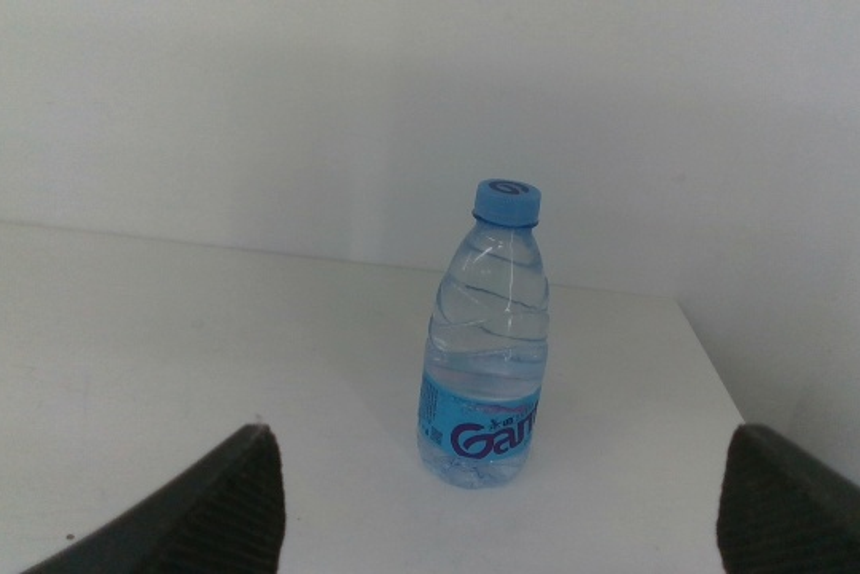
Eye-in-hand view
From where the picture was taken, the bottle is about 0.358 metres away.
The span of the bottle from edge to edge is 0.063 metres.
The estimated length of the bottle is 0.163 metres.
